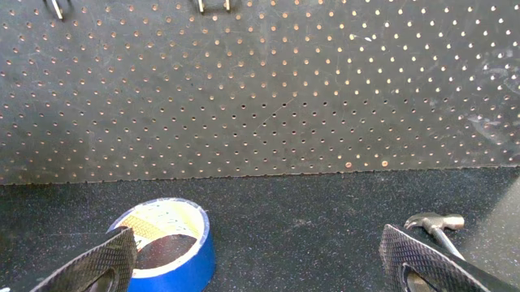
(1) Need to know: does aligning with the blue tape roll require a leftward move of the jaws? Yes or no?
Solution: Yes.
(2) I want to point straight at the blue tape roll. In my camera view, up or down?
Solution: Down.
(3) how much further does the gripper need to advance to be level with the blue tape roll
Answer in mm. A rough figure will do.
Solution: About 63 millimeters.
